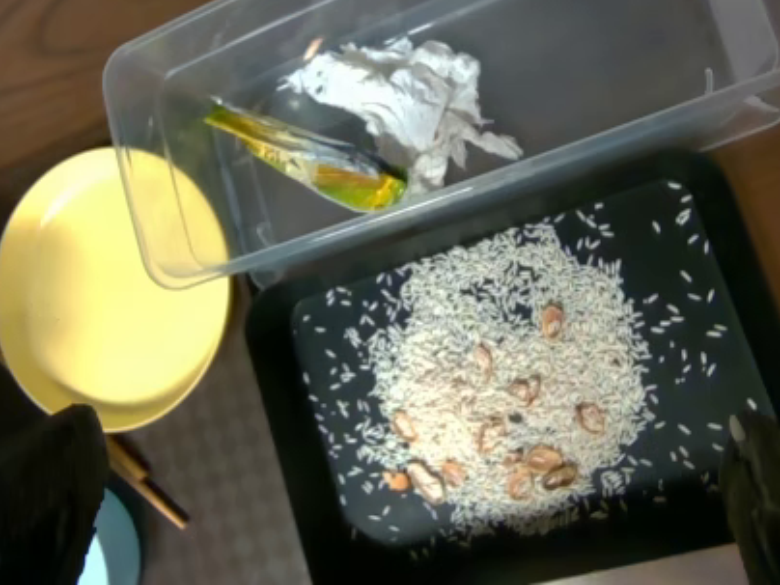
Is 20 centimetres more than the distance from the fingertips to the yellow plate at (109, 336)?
no
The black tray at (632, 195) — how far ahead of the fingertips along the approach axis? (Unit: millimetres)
254 millimetres
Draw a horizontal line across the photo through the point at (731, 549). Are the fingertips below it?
no
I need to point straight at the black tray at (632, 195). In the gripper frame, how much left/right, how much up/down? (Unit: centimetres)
right: 12.4 centimetres; down: 5.3 centimetres
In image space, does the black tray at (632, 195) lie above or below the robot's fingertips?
above
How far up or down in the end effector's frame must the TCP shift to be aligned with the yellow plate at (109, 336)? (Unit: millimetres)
down: 170 millimetres
